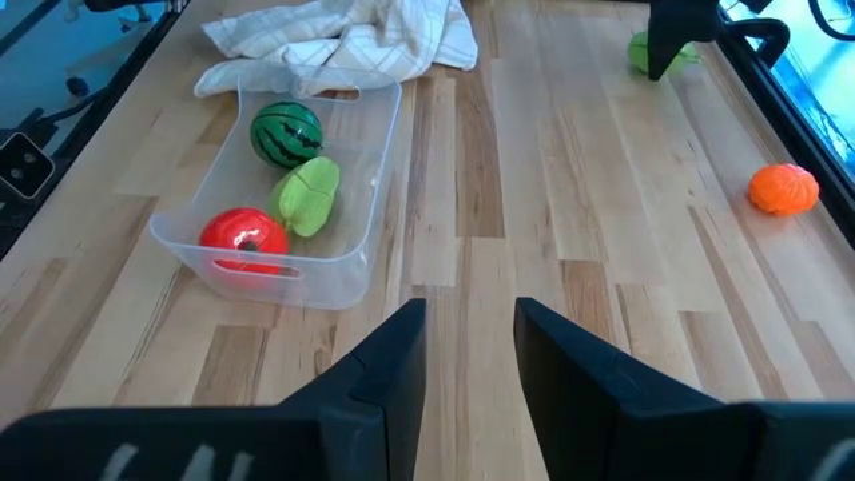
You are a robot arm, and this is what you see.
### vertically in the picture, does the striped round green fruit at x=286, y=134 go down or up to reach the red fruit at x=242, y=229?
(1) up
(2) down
2

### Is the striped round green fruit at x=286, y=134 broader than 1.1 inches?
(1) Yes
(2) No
1

